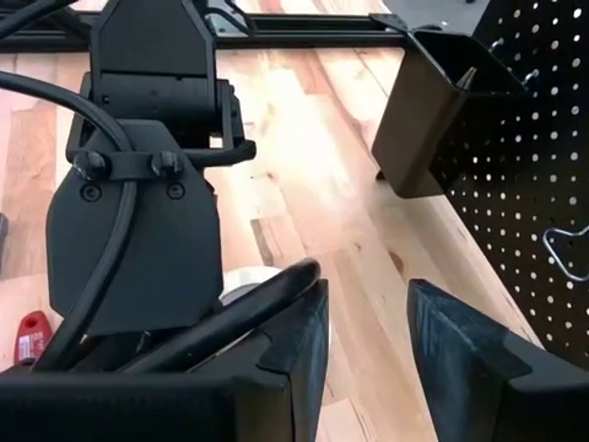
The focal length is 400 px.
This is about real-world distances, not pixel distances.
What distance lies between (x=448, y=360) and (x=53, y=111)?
53.9 centimetres

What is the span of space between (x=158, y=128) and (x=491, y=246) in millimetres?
359

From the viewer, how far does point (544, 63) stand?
1.020ft

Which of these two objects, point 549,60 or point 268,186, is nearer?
point 549,60

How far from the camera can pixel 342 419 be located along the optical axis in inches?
12.19

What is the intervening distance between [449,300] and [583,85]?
11.71 inches

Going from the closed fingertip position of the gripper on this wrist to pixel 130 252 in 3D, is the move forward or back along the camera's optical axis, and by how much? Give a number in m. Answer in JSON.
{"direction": "forward", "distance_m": 0.036}

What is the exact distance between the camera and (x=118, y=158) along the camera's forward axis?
0.474 ft

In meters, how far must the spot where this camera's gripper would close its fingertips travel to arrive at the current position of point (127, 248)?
0.085

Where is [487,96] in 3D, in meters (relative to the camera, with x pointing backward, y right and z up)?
(-0.294, 0.150, 0.097)

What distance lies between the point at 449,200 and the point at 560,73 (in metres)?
0.177

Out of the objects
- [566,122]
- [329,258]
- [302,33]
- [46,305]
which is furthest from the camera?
[302,33]

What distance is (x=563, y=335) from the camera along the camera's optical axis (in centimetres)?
32.3

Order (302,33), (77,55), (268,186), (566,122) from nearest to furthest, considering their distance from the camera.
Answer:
(566,122)
(268,186)
(77,55)
(302,33)

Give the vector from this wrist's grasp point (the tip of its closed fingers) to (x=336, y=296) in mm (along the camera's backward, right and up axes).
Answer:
(-270, 21, -53)

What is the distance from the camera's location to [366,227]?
1.425 feet

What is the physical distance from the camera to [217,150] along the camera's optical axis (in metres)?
0.201

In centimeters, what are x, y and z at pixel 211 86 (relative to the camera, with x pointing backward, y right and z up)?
(-20.8, -4.2, 6.9)

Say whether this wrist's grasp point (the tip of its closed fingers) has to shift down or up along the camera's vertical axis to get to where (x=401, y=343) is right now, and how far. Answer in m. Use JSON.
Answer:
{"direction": "down", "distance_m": 0.093}

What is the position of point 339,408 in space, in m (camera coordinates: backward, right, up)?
(-0.315, 0.037, -0.151)

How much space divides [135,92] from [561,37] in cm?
31.4

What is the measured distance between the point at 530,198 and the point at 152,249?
1.080 ft

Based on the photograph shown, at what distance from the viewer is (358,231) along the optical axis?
0.429 metres

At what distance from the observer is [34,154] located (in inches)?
17.41

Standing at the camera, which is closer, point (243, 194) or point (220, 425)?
point (220, 425)

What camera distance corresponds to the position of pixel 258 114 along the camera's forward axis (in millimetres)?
530

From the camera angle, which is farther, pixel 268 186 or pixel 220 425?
pixel 268 186
